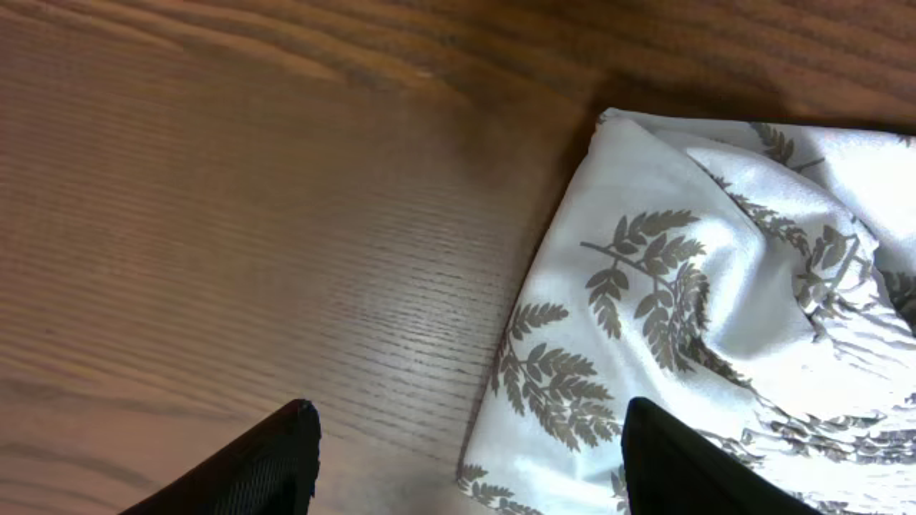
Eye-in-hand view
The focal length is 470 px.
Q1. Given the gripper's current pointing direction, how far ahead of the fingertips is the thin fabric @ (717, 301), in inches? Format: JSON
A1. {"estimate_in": 2.4}

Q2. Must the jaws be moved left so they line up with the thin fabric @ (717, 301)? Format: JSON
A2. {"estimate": false}

